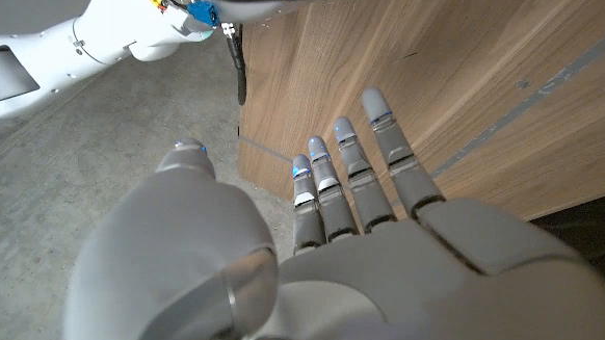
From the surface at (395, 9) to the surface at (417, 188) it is 332mm.
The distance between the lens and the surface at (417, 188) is 92mm.
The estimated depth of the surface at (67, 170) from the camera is 771mm.
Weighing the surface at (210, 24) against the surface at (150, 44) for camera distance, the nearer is the surface at (210, 24).
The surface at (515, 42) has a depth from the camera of 309mm.
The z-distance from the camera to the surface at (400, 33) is 351mm.
